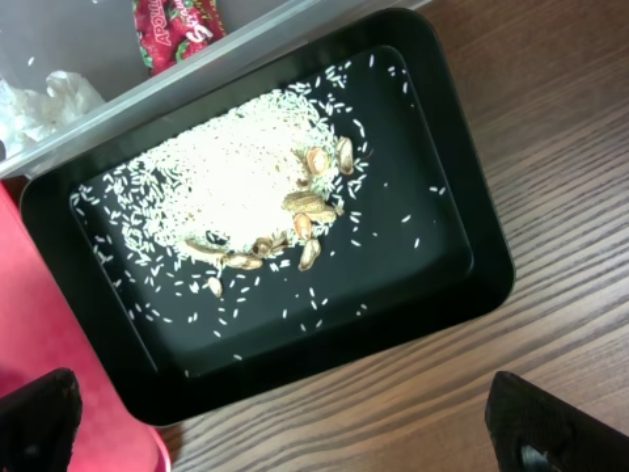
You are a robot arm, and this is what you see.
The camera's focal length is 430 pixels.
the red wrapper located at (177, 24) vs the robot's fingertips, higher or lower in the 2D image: higher
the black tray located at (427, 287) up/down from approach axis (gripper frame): 8.6 centimetres down
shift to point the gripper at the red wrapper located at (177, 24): 6.6 centimetres left, 8.1 centimetres up
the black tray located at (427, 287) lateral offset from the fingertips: 10.0 centimetres right
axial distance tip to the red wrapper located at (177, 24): 21.7 centimetres
